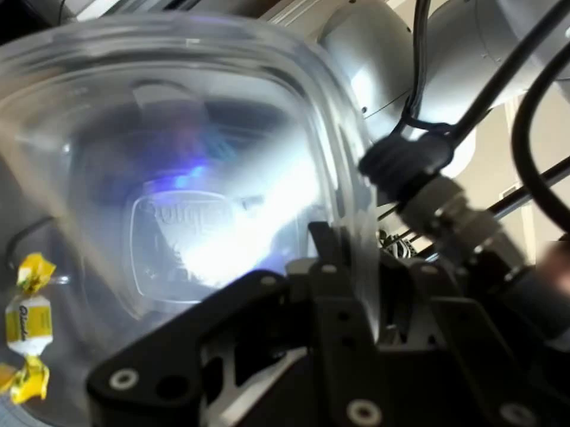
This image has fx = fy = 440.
the bowl located at (114, 107) depth (from camera) (metres)	0.202
the point at (359, 327) depth (from camera) (metres)	0.095
distance from the point at (180, 346) to the bowl located at (114, 107) (metres)	0.147
nearer the camera, the point at (345, 377) or the point at (59, 398)	point at (345, 377)
the point at (176, 82) camera range (metres)	0.195
depth of the point at (339, 303) (metres)	0.104
